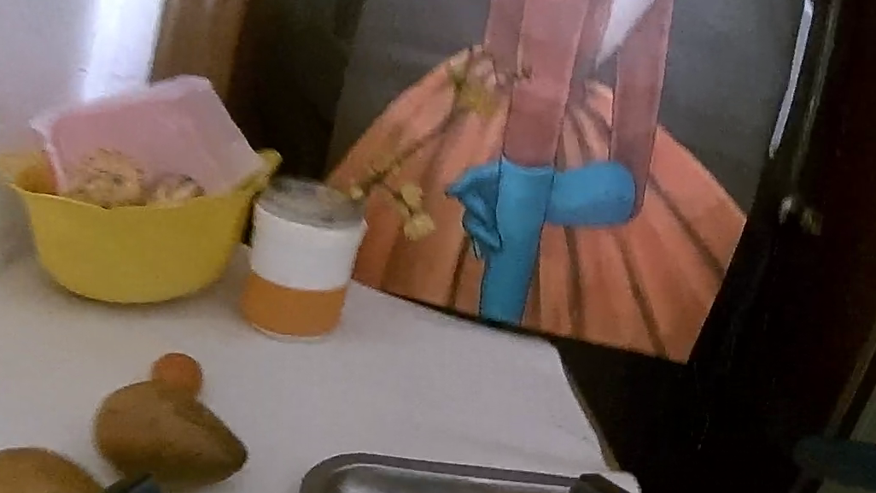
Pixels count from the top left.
the white-and-orange cup, width
Answer in cm. Leave out the unit. -> 7.6
What length does the white-and-orange cup have in cm? Leave out the unit. -> 11.8
camera to the white-and-orange cup distance pls
Answer in cm. Leave out the unit. -> 43.6
How far into the scene is the brown fruit near column 157, row 431, counting from the camera in cm? Leave out the unit. -> 27.5
